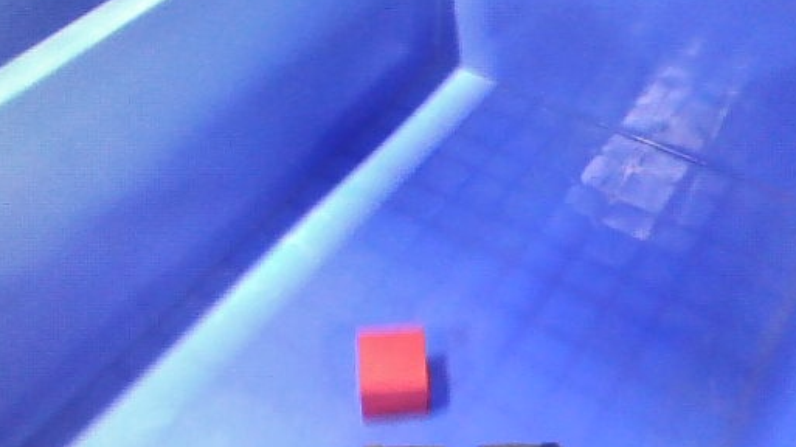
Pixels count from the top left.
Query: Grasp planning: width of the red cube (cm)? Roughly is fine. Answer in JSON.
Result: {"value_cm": 4}
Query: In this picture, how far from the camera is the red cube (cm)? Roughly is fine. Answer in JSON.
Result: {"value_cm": 40}
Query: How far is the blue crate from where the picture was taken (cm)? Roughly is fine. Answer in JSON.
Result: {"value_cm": 45}
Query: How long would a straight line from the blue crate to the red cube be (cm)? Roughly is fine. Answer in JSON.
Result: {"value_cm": 14}
